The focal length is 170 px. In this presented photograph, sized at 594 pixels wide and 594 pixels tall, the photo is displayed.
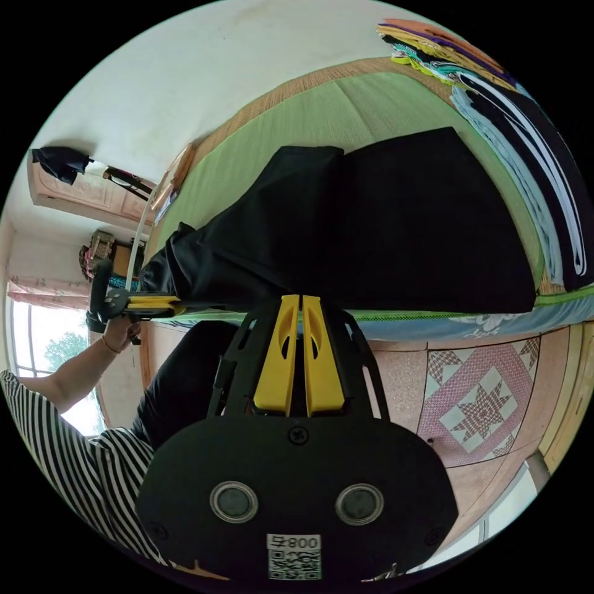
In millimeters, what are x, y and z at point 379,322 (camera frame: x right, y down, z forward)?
(106, 27, 217)

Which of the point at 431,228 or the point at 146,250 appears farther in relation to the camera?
the point at 146,250

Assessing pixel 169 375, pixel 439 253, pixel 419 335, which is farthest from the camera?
pixel 169 375

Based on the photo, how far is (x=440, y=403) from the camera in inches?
21.40

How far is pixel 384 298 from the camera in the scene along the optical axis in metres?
0.210

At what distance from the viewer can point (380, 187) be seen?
216mm

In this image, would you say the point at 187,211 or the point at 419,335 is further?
the point at 187,211

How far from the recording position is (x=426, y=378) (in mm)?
607

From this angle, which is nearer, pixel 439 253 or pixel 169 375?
pixel 439 253

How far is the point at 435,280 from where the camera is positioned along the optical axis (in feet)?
0.590

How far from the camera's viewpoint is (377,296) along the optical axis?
21.5 centimetres

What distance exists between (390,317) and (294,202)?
0.782ft

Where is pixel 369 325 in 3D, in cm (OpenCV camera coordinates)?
(9.7, 3.2, 23.2)

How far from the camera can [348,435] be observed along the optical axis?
4.5 cm

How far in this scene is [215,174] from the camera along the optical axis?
1.689 feet

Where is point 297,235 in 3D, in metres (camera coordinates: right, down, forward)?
(-0.005, -0.108, 0.268)

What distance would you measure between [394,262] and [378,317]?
0.252 feet

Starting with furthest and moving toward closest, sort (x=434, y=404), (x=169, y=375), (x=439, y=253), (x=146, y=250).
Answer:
(x=146, y=250) > (x=434, y=404) > (x=169, y=375) > (x=439, y=253)

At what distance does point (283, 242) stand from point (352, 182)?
0.508 ft

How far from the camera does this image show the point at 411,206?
194 mm

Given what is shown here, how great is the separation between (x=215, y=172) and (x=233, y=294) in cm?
55.8

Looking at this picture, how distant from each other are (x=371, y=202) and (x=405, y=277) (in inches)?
4.85

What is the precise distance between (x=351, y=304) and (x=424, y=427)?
836 millimetres
